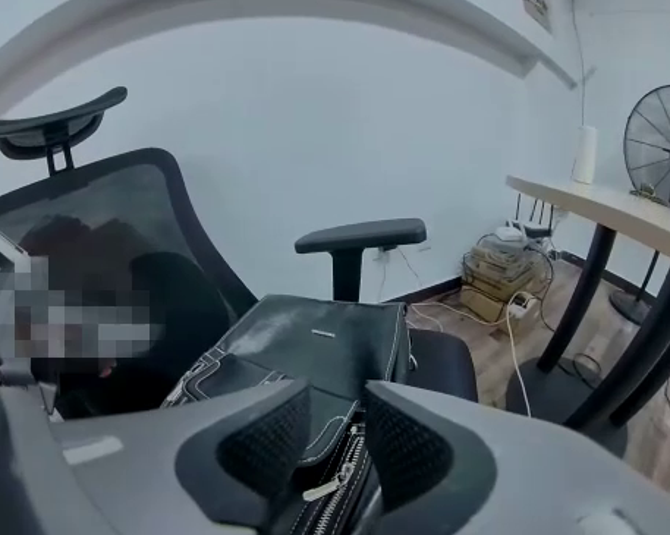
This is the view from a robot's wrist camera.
Of the surface at (x=245, y=160) and the surface at (x=248, y=245), which lies nearer to the camera? Answer: The surface at (x=245, y=160)
How far into the scene is the surface at (x=170, y=315), counting from the camera (inches)? Answer: 14.4 inches
How much distance separates the camera from the surface at (x=466, y=340) (inches)? Answer: 36.1 inches
Tell me how far into the scene the surface at (x=418, y=373) sits, measured from the camera. [inches] Answer: 12.7 inches
Do you think the surface at (x=403, y=208) or the surface at (x=195, y=286) is closer to the camera? Answer: The surface at (x=195, y=286)
Please estimate how far the surface at (x=248, y=245) lies from the surface at (x=195, y=286). [inches] Answer: 15.0 inches
